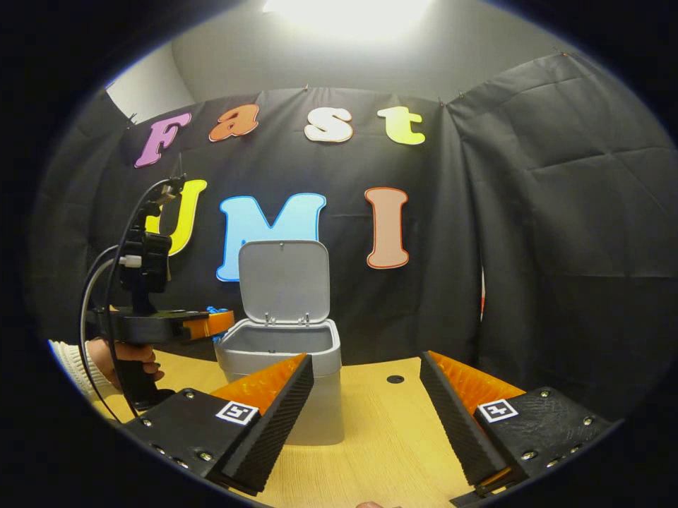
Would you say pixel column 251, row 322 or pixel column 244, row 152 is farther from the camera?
Pixel column 244, row 152
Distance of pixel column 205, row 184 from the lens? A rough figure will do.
Roughly 653 mm
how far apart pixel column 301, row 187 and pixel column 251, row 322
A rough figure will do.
Roughly 480 mm
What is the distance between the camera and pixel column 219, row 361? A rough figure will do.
Roughly 267 mm
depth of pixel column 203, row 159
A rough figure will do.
Roughly 666 mm
